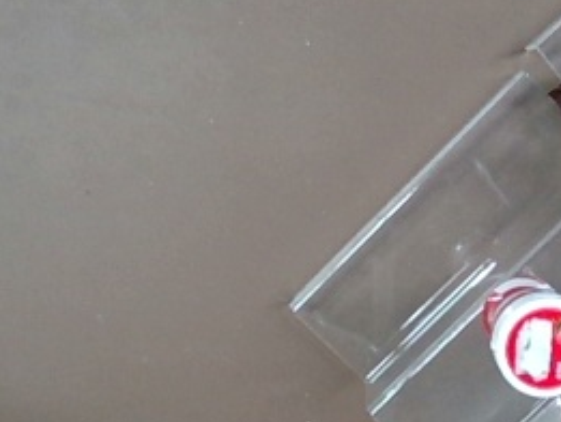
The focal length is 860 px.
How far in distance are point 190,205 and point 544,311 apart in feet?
0.932

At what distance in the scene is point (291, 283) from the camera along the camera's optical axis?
60.1cm

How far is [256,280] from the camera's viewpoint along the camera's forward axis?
0.603 metres

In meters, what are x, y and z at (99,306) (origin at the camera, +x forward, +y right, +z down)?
(0.620, -0.127, 0.068)

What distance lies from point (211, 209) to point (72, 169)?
0.099 meters

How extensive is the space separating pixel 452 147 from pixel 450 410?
18.0 centimetres

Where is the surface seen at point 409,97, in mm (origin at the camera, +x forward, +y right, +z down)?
(581, 88, -76)

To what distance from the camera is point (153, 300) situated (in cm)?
61.4

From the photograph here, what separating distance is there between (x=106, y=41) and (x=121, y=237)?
13.2 centimetres

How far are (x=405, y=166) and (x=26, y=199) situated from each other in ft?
0.860

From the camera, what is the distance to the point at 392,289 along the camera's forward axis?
59.2cm

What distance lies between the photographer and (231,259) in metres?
0.605

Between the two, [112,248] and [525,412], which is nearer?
[525,412]

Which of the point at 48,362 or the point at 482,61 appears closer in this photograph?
the point at 482,61

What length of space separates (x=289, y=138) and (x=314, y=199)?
4.5cm

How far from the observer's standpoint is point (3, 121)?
0.619 meters

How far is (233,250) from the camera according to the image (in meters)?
0.604

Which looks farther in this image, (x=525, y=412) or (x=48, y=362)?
(x=48, y=362)

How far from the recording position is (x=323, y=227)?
595 mm

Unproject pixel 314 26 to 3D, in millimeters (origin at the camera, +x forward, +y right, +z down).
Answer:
(585, 24, -122)

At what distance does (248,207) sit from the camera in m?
0.600
